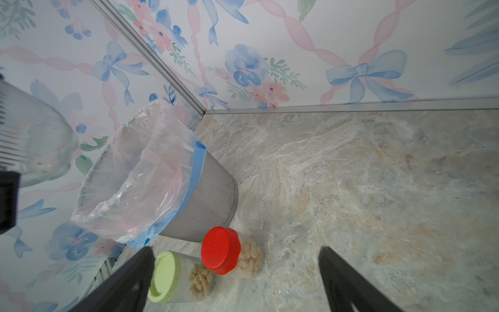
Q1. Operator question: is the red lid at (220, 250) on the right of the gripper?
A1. no

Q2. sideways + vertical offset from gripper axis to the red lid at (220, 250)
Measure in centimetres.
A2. 3.3 left and 17.8 down

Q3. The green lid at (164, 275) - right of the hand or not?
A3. no

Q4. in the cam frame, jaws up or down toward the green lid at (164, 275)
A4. down

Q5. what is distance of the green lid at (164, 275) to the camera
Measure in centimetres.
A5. 33.1

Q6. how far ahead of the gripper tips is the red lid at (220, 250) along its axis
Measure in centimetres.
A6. 13.6

